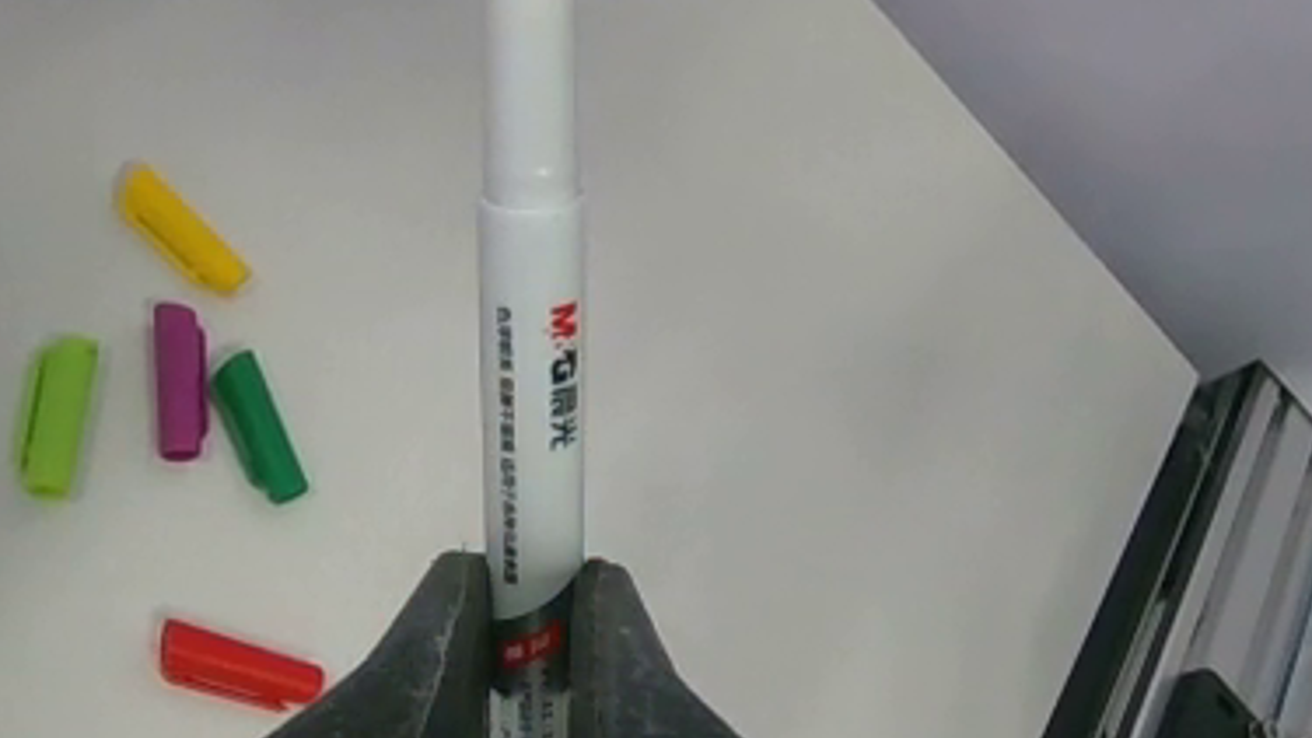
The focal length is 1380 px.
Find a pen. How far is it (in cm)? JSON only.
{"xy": [526, 204], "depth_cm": 12.1}
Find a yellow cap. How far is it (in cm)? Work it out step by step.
Pixel: (155, 211)
Edges: (122, 178), (233, 289)
Span in pixels = √((233 - 122)² + (289 - 178)²) = 157 px
True span ≈ 4.2 cm
Depth = focal length · true span / span in pixels = 1380 · 4.2 / 157 = 36.9 cm
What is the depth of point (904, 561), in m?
0.49
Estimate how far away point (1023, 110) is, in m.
0.65
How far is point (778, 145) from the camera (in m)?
0.54
